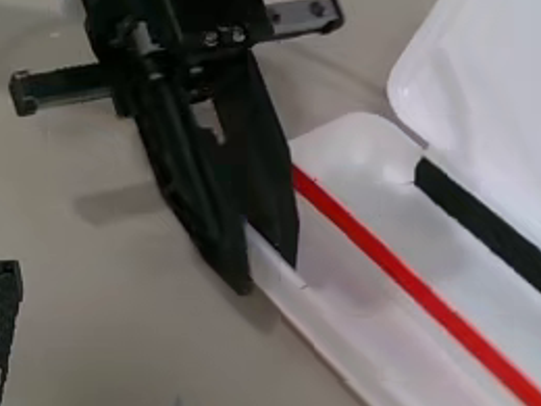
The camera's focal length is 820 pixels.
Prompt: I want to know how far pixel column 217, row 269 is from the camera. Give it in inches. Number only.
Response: 9.8

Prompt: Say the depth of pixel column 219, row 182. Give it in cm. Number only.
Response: 24.8

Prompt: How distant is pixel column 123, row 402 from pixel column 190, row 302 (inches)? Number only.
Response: 1.5

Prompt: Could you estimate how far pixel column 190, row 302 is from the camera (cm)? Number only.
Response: 24.5

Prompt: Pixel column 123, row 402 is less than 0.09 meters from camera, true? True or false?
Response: False.

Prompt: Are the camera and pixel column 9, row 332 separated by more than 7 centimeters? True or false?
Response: True.

